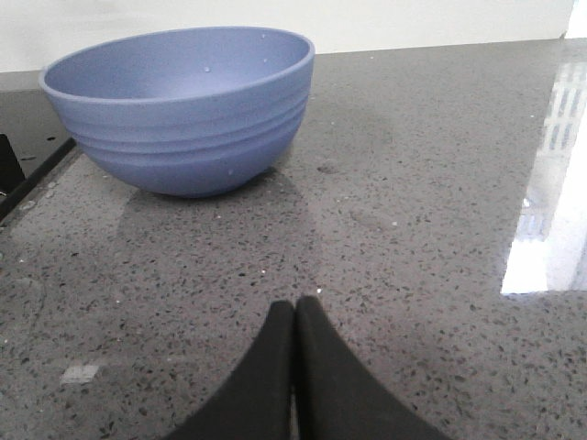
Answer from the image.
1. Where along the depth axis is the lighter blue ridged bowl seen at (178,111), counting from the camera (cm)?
19.4 centimeters from the camera.
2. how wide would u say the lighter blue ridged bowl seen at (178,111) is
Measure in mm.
About 123 millimeters, judging by the image.
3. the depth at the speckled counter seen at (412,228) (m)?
0.228 meters.
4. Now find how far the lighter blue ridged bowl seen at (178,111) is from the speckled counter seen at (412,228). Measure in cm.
roughly 12.6 centimeters
